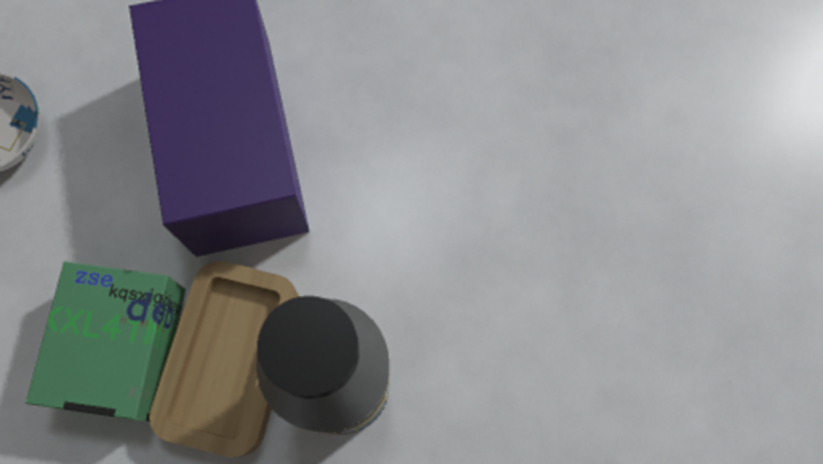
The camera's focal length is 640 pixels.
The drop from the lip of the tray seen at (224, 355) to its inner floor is 0.8 cm.
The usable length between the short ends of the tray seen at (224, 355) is 7.7 cm.
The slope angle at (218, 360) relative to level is 0°.
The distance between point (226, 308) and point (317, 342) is 16.1 cm.
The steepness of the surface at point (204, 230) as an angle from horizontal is 90°.
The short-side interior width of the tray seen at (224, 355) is 3.8 cm.
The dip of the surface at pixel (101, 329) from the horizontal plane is 0°.
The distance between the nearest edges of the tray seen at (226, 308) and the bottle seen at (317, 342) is 0.8 cm.
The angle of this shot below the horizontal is 72°.
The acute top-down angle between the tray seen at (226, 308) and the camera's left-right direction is 77°.
